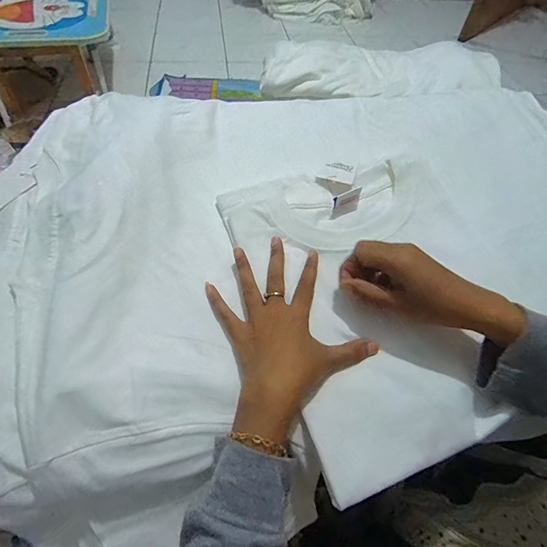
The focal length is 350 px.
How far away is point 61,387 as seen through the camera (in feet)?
0.98

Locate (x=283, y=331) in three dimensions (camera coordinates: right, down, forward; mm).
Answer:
(9, 52, 320)

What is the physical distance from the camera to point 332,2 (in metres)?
1.77

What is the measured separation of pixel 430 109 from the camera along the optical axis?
1.762 ft

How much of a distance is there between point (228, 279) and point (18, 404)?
213 millimetres

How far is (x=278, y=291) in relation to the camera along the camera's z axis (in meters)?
0.36

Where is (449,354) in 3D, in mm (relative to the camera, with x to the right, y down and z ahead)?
(169, 78, 341)

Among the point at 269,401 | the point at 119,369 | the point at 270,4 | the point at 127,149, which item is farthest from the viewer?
the point at 270,4

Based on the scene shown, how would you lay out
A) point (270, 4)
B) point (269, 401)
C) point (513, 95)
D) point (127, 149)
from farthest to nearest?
point (270, 4) > point (513, 95) > point (127, 149) > point (269, 401)

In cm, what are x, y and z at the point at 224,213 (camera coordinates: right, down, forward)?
(-5.6, -6.9, 41.0)

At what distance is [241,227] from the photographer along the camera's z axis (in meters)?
0.40

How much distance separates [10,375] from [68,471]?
9.9cm

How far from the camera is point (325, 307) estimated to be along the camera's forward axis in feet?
1.19

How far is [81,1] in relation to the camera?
3.534 feet

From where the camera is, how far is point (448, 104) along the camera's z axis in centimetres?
54.1

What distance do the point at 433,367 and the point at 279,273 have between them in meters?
0.17

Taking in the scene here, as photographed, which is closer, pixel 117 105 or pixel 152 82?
pixel 117 105

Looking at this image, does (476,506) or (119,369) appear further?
(476,506)

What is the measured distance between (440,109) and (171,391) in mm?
538

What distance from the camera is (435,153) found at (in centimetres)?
47.9

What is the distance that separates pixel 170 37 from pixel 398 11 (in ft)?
3.93

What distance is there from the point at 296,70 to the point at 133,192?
61.4cm

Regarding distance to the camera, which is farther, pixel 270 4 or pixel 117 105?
pixel 270 4
